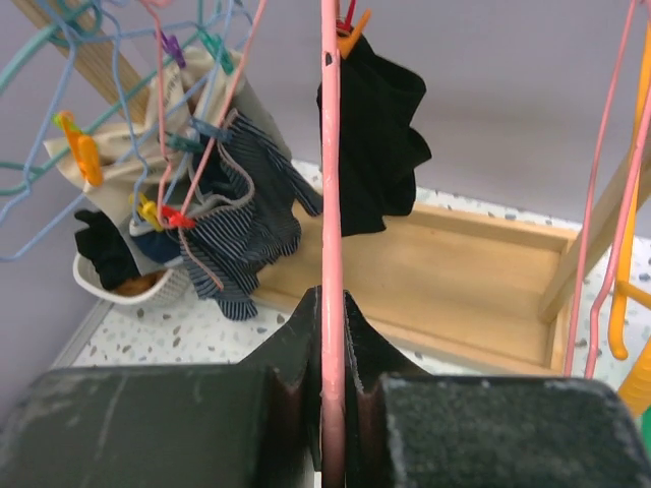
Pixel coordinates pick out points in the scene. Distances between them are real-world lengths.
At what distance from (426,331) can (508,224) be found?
218mm

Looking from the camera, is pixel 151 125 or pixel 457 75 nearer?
pixel 151 125

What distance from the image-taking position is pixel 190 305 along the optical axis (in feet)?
2.509

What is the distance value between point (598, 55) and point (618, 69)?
27 millimetres

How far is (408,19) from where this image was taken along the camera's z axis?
1.634ft

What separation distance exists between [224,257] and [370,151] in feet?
0.854

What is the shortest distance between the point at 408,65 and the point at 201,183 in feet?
1.069

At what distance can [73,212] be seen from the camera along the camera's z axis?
0.764 m

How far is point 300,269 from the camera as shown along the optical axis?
29.18 inches

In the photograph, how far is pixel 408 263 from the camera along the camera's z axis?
697 millimetres

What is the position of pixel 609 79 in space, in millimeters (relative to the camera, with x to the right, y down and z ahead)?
(316, -195, 452)

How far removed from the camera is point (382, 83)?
1.202ft

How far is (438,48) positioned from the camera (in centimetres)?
51.3

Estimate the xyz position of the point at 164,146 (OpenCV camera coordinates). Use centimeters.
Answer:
(-19.6, -12.0, 46.0)

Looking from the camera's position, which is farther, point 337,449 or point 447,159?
point 447,159

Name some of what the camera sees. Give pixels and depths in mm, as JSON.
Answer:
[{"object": "garment", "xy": [371, 153], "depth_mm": 409}, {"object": "white basket", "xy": [132, 290], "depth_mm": 718}, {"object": "black cloth", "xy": [100, 244], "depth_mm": 713}]

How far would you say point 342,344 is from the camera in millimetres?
93

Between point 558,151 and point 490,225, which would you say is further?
point 490,225
